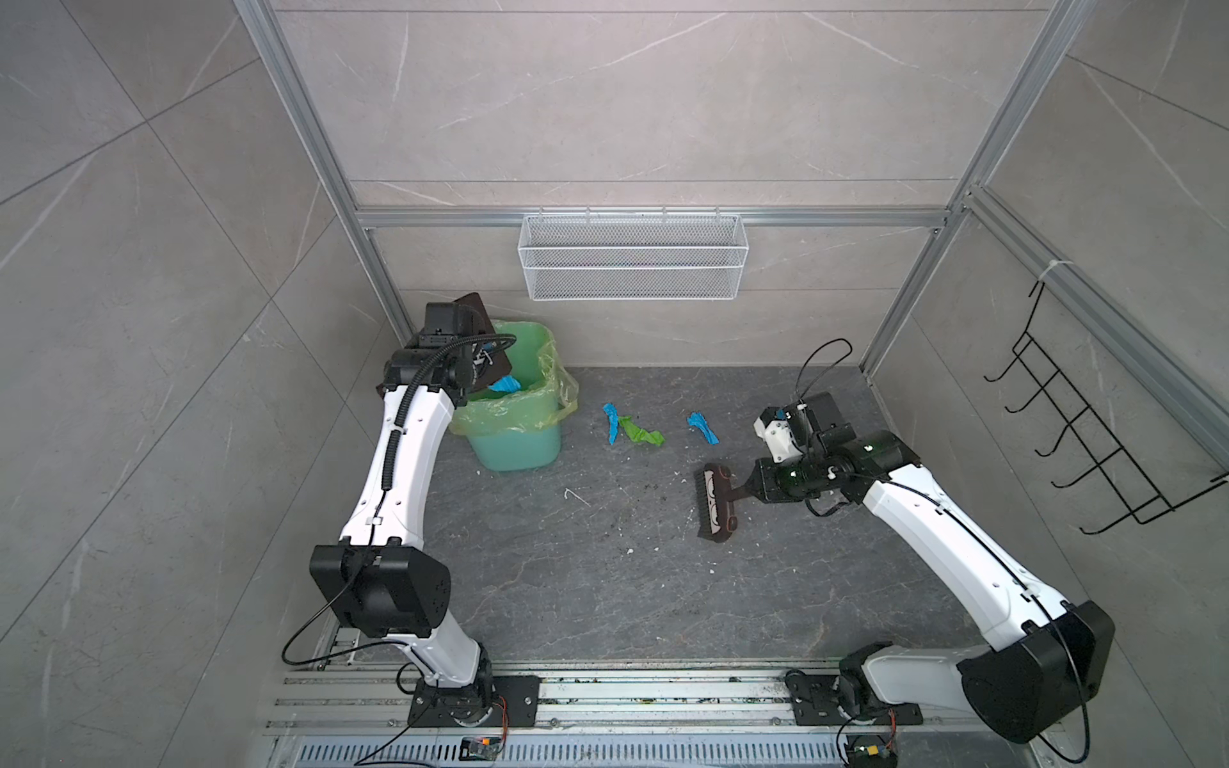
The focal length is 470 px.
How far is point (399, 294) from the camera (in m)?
1.091
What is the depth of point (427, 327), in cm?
59.5
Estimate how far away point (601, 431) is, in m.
1.106
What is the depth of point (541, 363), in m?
0.873
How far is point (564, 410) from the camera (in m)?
0.928
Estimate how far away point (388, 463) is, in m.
0.468
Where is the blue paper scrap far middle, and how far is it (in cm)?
(697, 419), 110.7 cm
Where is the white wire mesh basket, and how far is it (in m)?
(561, 258), 0.913 m
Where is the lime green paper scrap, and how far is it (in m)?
(651, 436), 1.069 m
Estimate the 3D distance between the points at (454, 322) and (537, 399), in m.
0.260
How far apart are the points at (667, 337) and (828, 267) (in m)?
0.403
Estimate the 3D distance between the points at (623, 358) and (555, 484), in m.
0.396
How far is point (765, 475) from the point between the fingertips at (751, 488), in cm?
10.9
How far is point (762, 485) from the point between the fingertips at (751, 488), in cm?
11.0
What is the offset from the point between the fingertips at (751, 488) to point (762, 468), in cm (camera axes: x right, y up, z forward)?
-1.1, 4.7, -10.1
